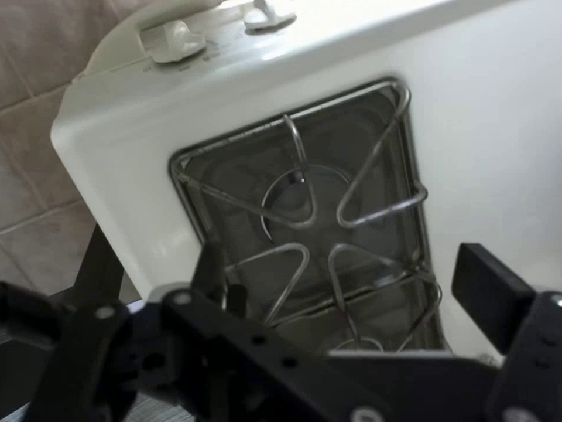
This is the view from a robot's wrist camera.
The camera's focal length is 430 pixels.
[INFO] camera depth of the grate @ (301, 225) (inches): 16.5
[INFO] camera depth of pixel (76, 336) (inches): 3.7
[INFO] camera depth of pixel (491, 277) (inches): 5.4
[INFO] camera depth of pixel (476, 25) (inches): 14.6
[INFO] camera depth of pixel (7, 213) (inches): 48.6
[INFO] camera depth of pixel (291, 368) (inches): 3.3
